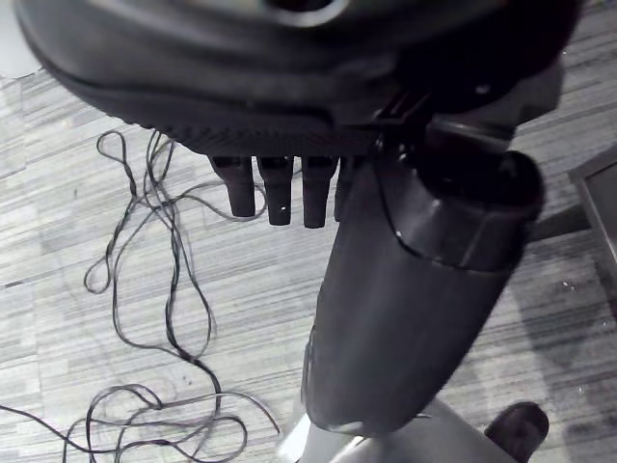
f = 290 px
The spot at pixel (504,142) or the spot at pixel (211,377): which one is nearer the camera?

spot at pixel (504,142)

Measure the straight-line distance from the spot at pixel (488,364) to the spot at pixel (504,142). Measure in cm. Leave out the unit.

59.1

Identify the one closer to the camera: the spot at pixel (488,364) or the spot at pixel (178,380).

spot at pixel (488,364)

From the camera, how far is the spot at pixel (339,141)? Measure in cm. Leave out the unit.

6.2

